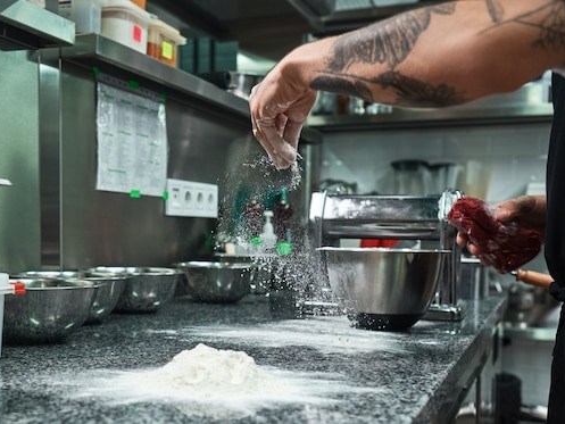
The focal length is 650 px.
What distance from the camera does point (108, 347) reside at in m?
1.24

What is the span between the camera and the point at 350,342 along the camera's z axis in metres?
1.35

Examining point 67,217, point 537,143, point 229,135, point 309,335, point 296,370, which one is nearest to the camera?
point 296,370

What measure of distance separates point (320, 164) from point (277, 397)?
10.7ft

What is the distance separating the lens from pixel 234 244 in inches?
89.6

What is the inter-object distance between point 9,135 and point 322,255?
2.85ft

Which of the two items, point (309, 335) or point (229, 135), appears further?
point (229, 135)

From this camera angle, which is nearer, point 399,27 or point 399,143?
point 399,27

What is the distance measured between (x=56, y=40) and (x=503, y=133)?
286 cm

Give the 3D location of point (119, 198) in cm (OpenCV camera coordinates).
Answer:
(-53, -4, 210)

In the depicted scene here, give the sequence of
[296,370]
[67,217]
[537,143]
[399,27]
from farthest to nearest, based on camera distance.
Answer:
[537,143] > [67,217] > [296,370] > [399,27]

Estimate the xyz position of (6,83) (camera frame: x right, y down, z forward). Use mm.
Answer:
(-704, -328, 1648)

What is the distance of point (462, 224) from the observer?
1.51 meters

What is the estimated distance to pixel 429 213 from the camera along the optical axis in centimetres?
180

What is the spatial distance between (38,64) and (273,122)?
95 centimetres

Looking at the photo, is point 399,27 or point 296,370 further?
point 296,370

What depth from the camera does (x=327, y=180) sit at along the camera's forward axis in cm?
386

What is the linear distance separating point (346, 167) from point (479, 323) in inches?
93.1

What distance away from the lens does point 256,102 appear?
105 cm

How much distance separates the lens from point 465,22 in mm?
754

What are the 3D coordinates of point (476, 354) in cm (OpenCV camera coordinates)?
(46, 34, 154)

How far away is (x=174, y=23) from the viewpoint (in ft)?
8.75

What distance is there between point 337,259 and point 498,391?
2157 millimetres
